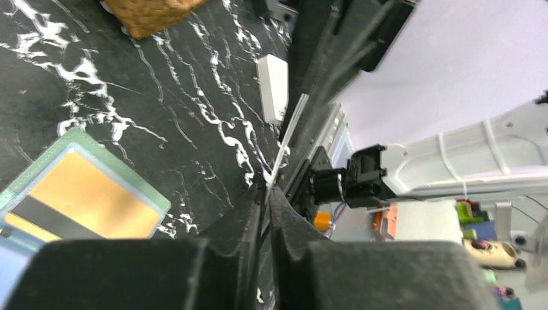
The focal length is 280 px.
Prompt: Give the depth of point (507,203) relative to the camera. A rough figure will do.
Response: About 67 centimetres.

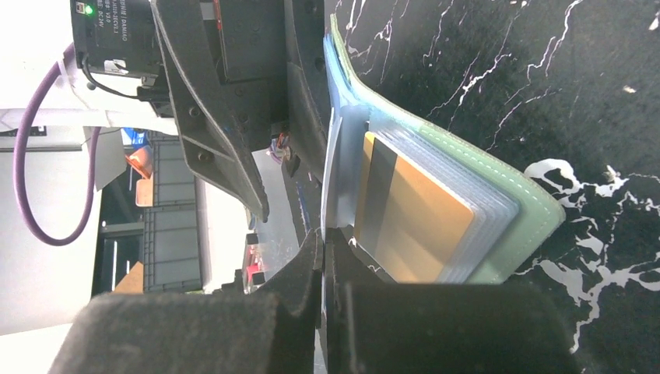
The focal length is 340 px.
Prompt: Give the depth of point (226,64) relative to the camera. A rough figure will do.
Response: About 19 centimetres.

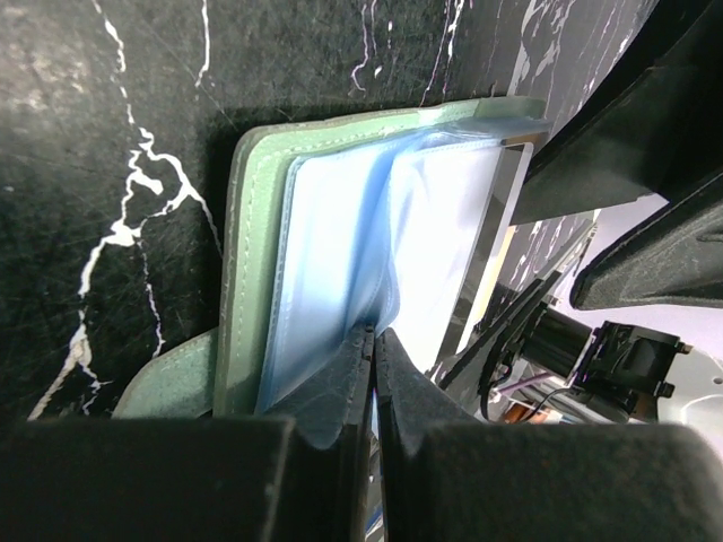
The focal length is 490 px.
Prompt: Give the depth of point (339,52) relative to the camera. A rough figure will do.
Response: About 9 centimetres.

